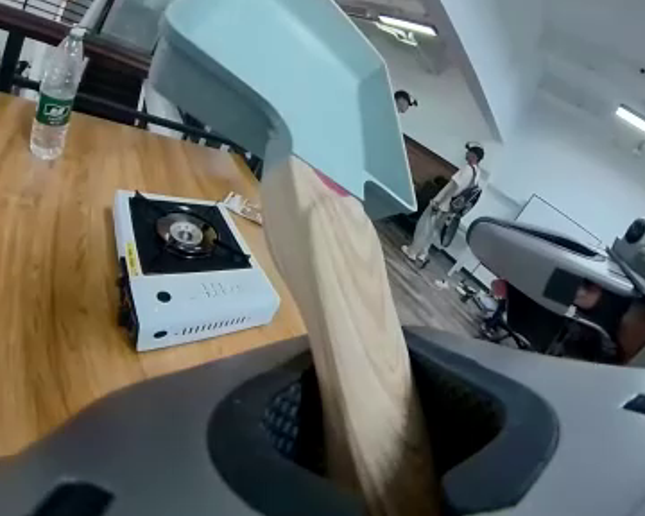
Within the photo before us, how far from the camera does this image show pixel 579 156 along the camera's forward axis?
8.472ft

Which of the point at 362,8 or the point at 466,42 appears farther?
the point at 362,8

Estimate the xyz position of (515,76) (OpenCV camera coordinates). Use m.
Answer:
(2.217, -2.037, 2.161)

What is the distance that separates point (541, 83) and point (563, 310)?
4.632 m

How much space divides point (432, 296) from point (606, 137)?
3.409 m

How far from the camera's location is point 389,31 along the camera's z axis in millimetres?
3292

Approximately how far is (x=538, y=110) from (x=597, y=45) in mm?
1555

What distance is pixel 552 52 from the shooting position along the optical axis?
1.867 m

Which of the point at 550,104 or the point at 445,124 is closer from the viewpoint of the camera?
the point at 550,104

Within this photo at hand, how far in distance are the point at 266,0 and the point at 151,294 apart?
410 mm

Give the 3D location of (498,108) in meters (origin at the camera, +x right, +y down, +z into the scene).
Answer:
(2.059, -1.694, 2.410)

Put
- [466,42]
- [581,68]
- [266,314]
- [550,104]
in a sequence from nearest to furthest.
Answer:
[266,314]
[466,42]
[581,68]
[550,104]

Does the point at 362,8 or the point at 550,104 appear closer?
the point at 550,104

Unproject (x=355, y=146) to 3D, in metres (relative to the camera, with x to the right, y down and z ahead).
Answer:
(0.023, -0.082, 0.187)

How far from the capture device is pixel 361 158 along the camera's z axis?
0.184m

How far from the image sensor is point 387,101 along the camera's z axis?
0.659 ft

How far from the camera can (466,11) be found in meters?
1.207

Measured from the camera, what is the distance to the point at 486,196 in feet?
11.723

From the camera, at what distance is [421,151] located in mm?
4209

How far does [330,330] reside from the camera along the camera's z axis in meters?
0.077

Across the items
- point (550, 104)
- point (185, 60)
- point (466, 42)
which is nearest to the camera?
point (185, 60)

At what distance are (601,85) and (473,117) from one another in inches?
78.83

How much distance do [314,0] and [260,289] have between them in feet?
1.534
